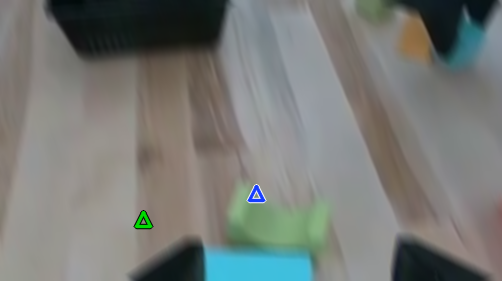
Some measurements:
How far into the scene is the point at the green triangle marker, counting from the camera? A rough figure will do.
31 cm

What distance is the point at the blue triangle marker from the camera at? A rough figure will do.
29 cm

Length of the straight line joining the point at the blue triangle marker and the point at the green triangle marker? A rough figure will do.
8 cm

